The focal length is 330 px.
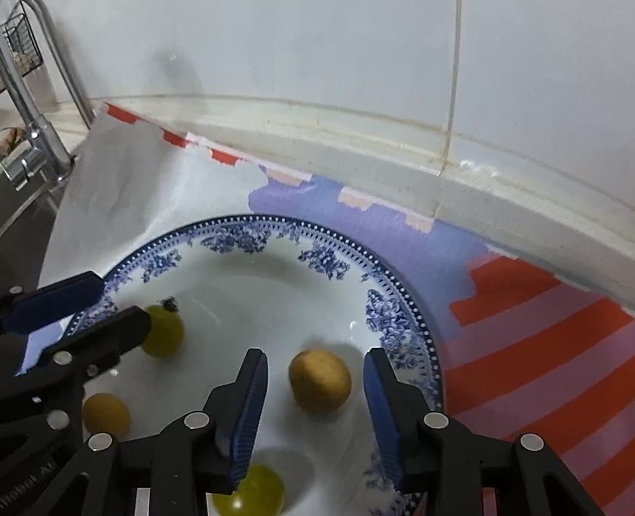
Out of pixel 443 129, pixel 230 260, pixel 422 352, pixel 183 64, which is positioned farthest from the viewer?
pixel 183 64

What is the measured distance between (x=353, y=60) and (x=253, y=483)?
0.208m

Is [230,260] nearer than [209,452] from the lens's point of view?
No

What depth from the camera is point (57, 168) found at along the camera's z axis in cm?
36.2

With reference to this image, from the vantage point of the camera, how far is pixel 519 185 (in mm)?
156

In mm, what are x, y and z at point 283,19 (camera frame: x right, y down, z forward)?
(-20, -142, 160)

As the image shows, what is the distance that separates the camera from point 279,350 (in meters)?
0.158

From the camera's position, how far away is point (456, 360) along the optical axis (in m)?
0.146

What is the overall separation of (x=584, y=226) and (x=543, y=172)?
37 millimetres

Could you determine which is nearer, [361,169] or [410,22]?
[410,22]

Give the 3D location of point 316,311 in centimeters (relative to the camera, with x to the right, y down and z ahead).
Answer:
(-0.1, 2.7, 16.7)

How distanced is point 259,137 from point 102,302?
0.520ft

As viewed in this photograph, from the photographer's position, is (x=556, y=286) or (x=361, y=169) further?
(x=361, y=169)

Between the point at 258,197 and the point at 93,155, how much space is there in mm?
128

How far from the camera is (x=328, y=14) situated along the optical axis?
0.477 ft

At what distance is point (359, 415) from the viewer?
130 millimetres

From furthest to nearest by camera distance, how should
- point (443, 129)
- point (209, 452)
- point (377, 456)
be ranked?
point (443, 129) → point (377, 456) → point (209, 452)

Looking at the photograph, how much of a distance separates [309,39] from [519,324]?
0.646ft

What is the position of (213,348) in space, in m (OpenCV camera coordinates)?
(-0.054, 0.047, 0.163)

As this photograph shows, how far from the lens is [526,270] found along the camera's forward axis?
0.533ft

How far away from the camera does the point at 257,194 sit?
8.86 inches

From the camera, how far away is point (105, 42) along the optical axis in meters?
0.254

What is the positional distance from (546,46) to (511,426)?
172 mm
